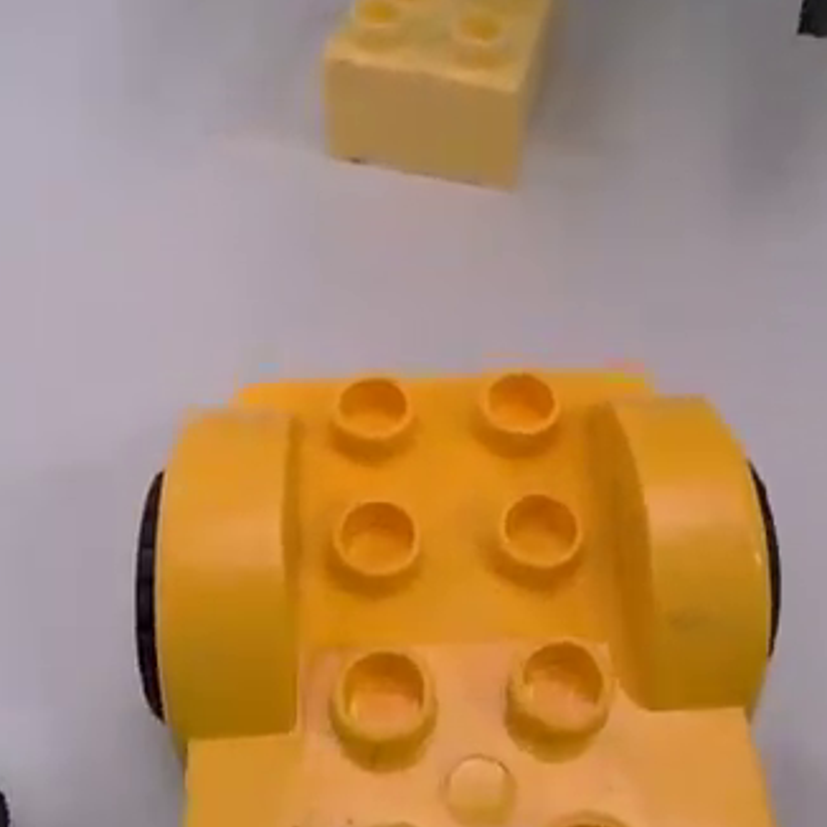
How far laterally do the gripper fingers have to travel to be aligned with the yellow block at (437,49)?
Answer: left 0.5 centimetres
Along the tool's pointing axis, how far past the tip is the yellow block at (437,49)?
a: 27.1 centimetres b: 16.1 centimetres c: 9.5 centimetres
Answer: c
How should the TCP move vertically in its camera image, up or down, to point straight at the yellow block at (437,49)?
a: down b: up
Answer: b
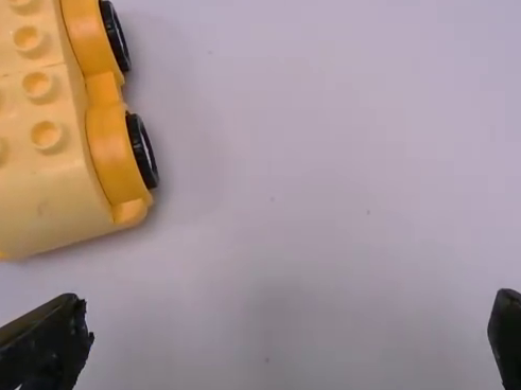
How far laterally do the gripper fingers have to travel to be aligned with the mounted yellow block at (52,169)?
a: right 6.4 centimetres b: left 6.4 centimetres
Answer: b
Along the tool's pointing axis, how far past the tip is the mounted yellow block at (52,169)?
a: 1.4 centimetres b: 0.7 centimetres c: 3.0 centimetres
Answer: c
How should the TCP move vertically in its camera image, up or down, to point straight at the mounted yellow block at (52,169)?
a: up b: down
Answer: a
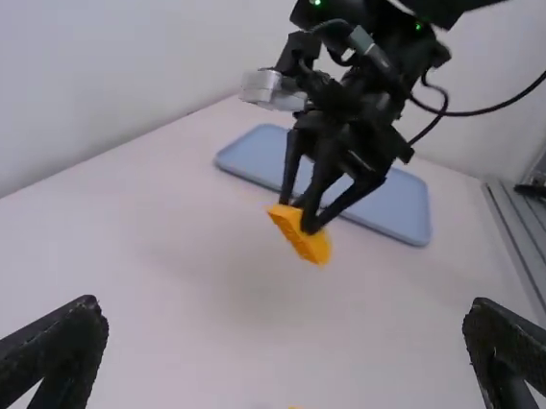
How far laterally do the gripper fingers have to travel to be aligned with the yellow block at (312,248)?
a: left 2.6 centimetres b: right 2.6 centimetres
Answer: b
Along the tool's pointing axis, how far past the tip is the yellow block at (312,248)?
a: 18.5 centimetres b: 56.4 centimetres c: 26.8 centimetres d: 38.9 centimetres
Answer: a
